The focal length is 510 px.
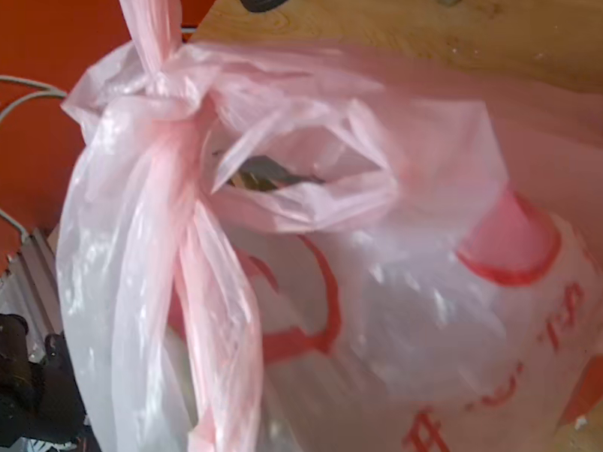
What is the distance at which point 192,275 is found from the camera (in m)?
0.103

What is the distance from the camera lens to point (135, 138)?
12.2 cm

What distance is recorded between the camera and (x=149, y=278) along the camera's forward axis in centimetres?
10.9

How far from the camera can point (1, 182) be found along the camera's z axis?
0.643 m

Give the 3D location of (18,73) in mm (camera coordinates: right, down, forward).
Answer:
(-351, -173, 608)

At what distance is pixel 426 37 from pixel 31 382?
432 millimetres

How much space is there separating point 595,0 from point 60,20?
1.821ft

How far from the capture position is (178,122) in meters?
0.121

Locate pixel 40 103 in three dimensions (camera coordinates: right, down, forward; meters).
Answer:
(-0.339, -0.145, 0.638)

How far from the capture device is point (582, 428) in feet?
0.898

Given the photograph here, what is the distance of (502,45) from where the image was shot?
1.351 ft

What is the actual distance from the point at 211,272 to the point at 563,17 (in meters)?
0.383

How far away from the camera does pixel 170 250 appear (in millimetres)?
107

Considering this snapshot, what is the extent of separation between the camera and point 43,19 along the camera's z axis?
60.5cm

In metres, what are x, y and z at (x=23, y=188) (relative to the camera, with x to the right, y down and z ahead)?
(-0.384, -0.046, 0.665)
